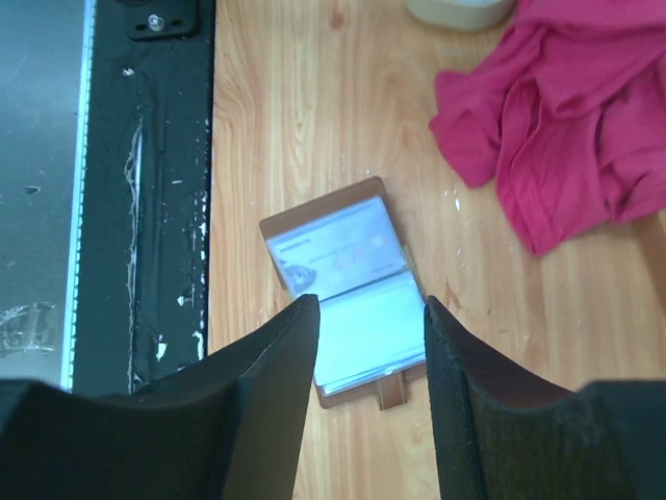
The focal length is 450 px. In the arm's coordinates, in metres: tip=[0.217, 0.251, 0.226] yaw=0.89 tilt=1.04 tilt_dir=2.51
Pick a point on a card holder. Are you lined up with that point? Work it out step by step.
Card holder: pixel (387, 388)
Spot straight below the gripper: (400, 316)
Error right in the picture: about -0.010 m
Error up in the picture: about -0.053 m
Picture right, in the arm's axes = (cos(yaw), sin(yaw)) = (cos(0.89), sin(0.89)) = (0.629, 0.777)
Picture up, in the arm's axes = (-sin(yaw), cos(yaw)) = (-0.777, 0.629)
Move = error right * picture right + error up * picture up = -0.010 * (0.629, 0.777) + (-0.053) * (-0.777, 0.629) = (0.035, -0.041) m
Target = tip + move = (0.217, 0.251) + (0.035, -0.041) = (0.252, 0.210) m
Length of the move = sqrt(0.035^2 + (-0.041)^2) = 0.054 m
Lined up (within 0.02 m)? 0.054 >= 0.02, so no
